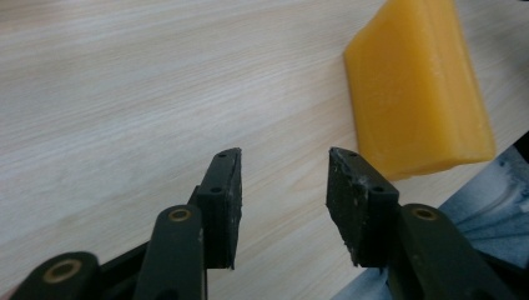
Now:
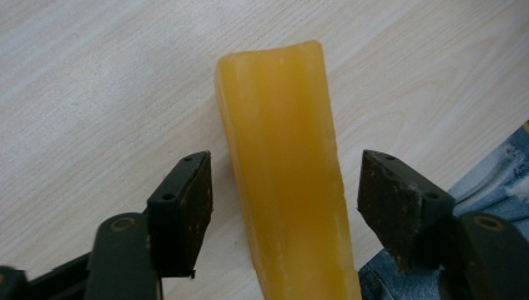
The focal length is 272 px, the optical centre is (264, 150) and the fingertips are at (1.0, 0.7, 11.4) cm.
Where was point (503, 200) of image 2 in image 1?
[515, 216]
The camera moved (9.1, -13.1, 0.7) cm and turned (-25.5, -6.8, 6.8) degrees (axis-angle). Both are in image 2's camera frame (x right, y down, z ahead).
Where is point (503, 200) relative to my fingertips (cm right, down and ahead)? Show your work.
Same point in image 1: (515, 216)
Lens distortion: small
Corrected for the turn = (515, 216) rotated by (25.5, 6.8, -6.8) degrees = (587, 56)
Disparity in y = 56 - 200 = -144 px
Pixels from centre = 56 - 150 = -94 px
Depth = (focal length × move down - pixels from centre × move ahead) / disparity = (272 × (-13.1) - (-94) × 0.7) / (-144) = (-3563.2 - (-65.8)) / (-144) = -3497.4 / (-144) = 24.3 cm
Right of the camera ≈ 21.6 cm
Down from the camera ≈ 4.5 cm
From the fingertips = (right, down, depth) - fingertips = (21.6, 4.5, 24.3) - (1.0, 0.7, 11.4) = (20.6, 3.8, 12.9) cm
Between the fingers? no
